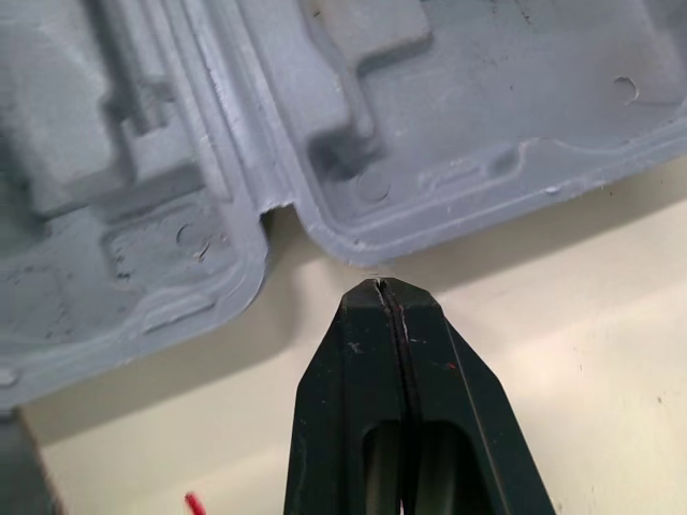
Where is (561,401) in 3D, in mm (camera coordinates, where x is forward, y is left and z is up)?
(105, -54, -36)

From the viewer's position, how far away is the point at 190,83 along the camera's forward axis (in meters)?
0.093

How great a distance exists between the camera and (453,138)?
10.8 cm

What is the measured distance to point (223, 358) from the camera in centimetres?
9.9

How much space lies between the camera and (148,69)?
9.2cm

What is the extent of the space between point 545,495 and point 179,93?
0.098 m

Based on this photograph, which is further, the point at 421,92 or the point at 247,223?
the point at 421,92

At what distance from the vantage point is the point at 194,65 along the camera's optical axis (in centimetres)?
9.4

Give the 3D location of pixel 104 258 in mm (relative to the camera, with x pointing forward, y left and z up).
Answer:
(93, 54, 0)

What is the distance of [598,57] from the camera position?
0.362ft

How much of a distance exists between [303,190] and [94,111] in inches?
1.98

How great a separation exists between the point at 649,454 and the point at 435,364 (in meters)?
0.081

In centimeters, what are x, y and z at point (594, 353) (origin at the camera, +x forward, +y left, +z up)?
(10.6, -6.3, -2.4)

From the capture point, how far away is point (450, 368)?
0.066 m

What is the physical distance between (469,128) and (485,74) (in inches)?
0.61

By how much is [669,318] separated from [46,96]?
0.160 m

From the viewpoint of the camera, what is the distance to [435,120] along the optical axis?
10.8 centimetres

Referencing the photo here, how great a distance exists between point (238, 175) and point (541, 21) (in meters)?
0.089

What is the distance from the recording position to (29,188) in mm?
95
